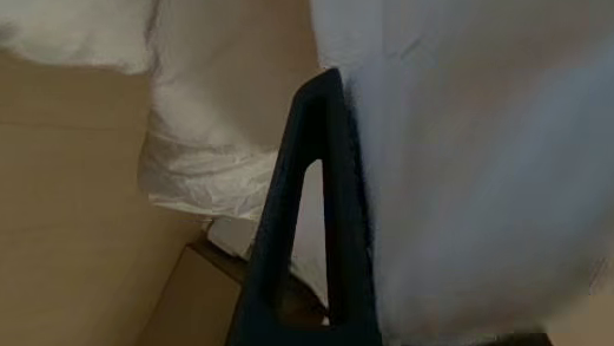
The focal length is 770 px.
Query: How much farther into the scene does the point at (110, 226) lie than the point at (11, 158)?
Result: Approx. 1.0 ft.
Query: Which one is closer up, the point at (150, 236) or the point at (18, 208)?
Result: The point at (18, 208).
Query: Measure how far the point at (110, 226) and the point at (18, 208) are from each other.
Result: Approx. 0.8 ft.
